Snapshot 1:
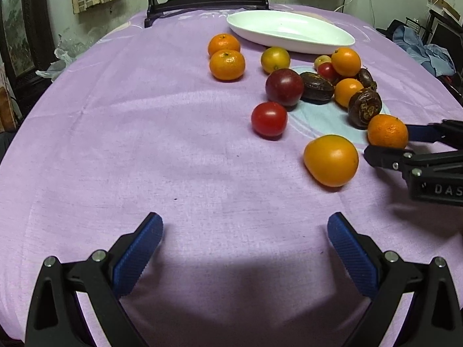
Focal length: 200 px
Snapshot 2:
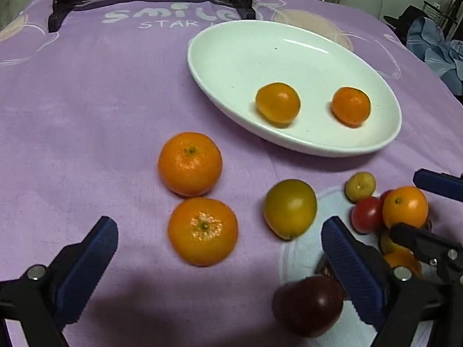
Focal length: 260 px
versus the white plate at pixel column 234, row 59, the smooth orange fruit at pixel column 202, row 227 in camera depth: closer
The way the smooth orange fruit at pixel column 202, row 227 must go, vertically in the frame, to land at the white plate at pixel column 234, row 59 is up.
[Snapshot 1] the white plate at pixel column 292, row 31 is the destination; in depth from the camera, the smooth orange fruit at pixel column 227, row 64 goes farther
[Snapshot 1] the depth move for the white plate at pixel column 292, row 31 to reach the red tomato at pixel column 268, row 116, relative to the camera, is closer
